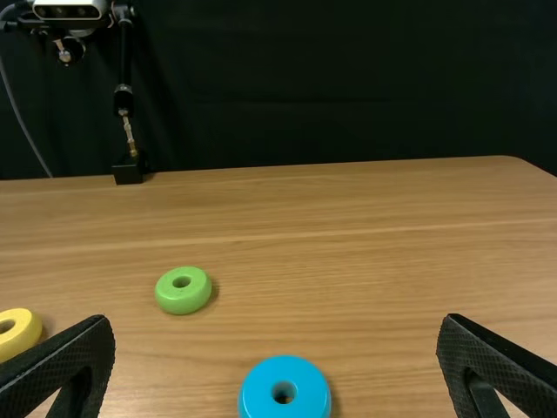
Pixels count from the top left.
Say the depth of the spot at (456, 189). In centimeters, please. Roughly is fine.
52
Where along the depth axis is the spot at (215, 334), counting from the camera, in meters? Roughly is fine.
0.29
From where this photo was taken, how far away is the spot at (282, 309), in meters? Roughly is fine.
0.32
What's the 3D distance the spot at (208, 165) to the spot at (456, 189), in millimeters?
486
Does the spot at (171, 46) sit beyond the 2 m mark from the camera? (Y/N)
N.
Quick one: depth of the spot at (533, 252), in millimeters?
374
